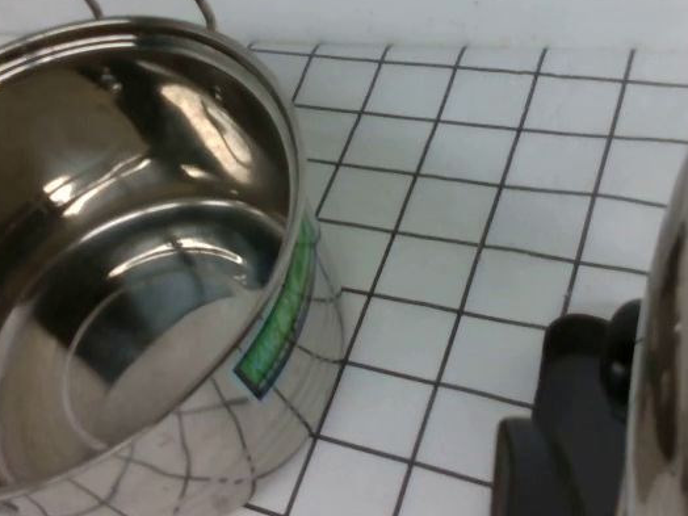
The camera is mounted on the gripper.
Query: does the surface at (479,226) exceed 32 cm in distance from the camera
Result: yes
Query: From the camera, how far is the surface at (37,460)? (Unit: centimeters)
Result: 39.3 cm
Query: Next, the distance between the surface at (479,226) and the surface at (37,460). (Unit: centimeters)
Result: 25.2 cm
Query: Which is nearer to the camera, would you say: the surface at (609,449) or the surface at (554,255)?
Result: the surface at (609,449)
